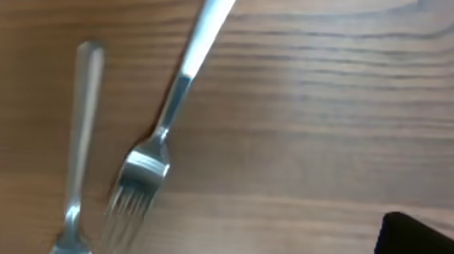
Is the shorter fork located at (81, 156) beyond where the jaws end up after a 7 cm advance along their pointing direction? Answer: yep
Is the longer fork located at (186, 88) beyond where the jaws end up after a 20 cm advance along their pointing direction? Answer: nope
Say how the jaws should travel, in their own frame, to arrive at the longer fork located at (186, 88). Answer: 0.2 cm to the right, 3.1 cm down, 13.3 cm forward
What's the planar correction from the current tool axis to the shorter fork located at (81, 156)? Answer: 6.1 cm to the left, 7.3 cm down
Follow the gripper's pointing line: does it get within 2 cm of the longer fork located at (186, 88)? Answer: nope
